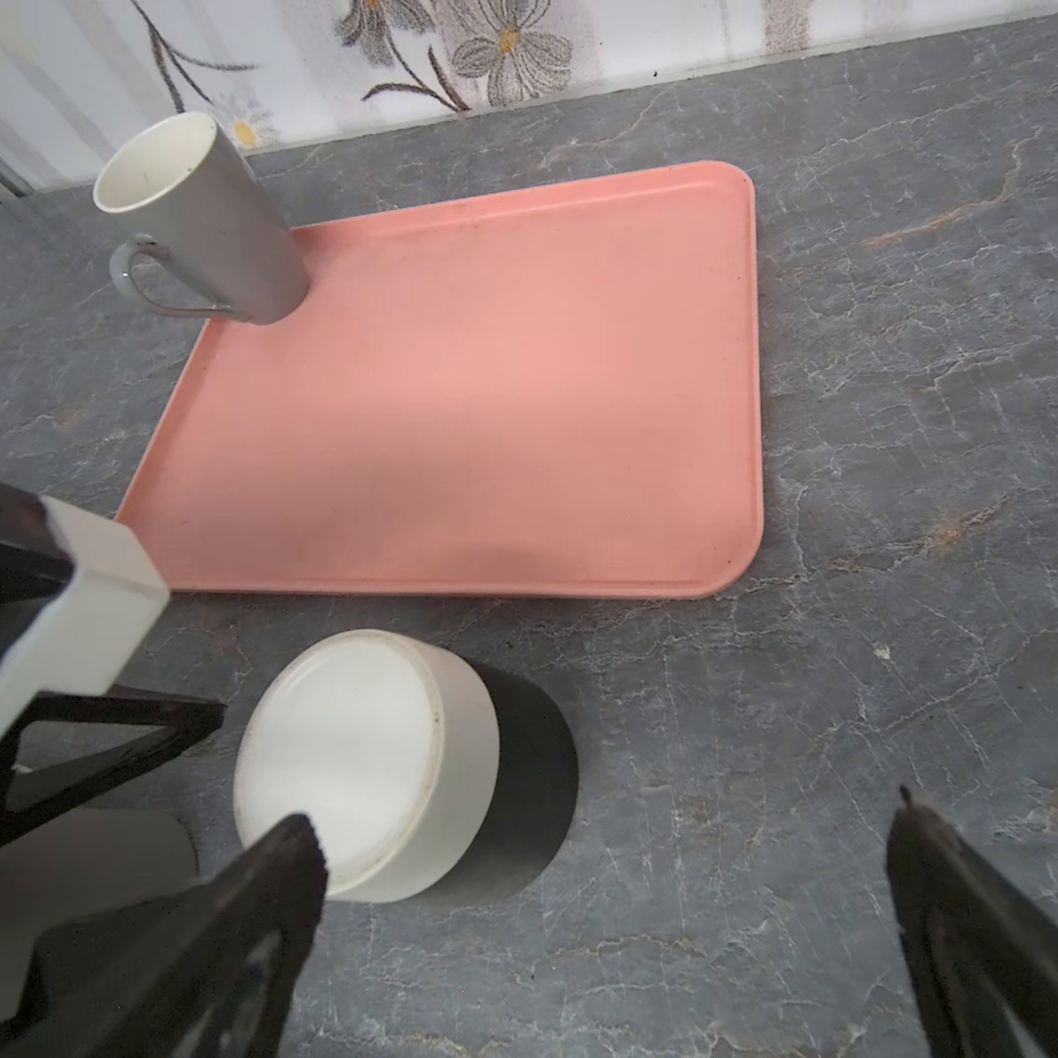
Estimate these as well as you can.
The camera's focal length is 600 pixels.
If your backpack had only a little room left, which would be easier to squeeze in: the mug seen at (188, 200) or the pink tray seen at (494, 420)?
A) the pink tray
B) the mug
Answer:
B)
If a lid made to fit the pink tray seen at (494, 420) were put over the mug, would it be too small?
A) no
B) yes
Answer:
A)
